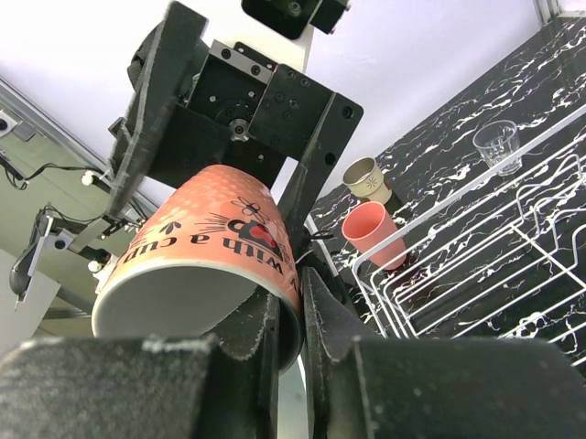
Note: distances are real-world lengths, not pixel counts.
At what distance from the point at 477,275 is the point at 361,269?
0.206m

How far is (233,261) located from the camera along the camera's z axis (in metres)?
0.103

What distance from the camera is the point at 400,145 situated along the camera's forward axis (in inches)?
32.86

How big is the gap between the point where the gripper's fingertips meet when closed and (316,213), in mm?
726

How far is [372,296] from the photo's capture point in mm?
597

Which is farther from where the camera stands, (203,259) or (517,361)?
(203,259)

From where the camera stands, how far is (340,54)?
0.805 metres

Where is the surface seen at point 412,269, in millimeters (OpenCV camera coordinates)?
(188, 75, 582)

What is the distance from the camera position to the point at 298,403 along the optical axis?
0.547 meters

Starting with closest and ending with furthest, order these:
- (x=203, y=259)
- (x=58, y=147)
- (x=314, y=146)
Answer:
1. (x=203, y=259)
2. (x=314, y=146)
3. (x=58, y=147)

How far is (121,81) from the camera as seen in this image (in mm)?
741

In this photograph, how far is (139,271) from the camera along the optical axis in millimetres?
101

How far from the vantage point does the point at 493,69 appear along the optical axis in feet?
2.641

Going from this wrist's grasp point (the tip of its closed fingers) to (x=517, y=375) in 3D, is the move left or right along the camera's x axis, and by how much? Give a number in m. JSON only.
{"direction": "right", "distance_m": 0.021}

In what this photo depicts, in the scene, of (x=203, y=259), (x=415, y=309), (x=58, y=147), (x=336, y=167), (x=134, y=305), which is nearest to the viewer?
(x=203, y=259)

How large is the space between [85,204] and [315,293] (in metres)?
2.436

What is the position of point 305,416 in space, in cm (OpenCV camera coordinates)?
(1.3, 28.6, 52.6)

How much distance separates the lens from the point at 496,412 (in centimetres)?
2.9

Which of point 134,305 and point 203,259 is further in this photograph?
point 134,305

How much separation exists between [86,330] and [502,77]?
307.9 centimetres

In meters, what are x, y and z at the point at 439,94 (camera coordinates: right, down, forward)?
(0.348, -0.315, 0.870)

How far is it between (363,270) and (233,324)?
0.588m

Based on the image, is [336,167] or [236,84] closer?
[236,84]

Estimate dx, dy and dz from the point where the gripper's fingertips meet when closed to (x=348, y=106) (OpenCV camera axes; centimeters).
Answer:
(3.4, -9.2, 7.2)

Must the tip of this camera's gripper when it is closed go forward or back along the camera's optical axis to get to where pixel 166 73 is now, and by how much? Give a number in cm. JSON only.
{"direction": "forward", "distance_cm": 3.4}

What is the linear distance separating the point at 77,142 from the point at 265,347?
874mm

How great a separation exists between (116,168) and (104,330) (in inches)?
4.71
